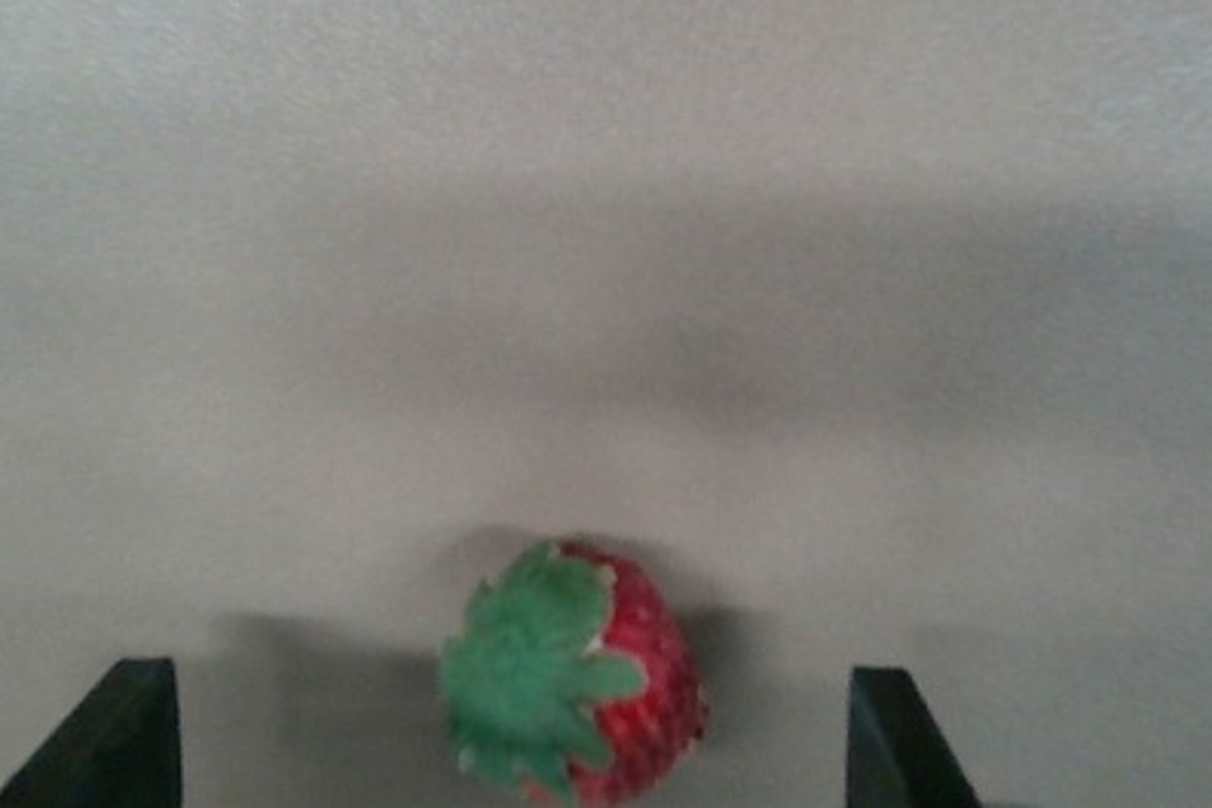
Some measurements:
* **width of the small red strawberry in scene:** 0.031 m
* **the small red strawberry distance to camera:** 0.148 m
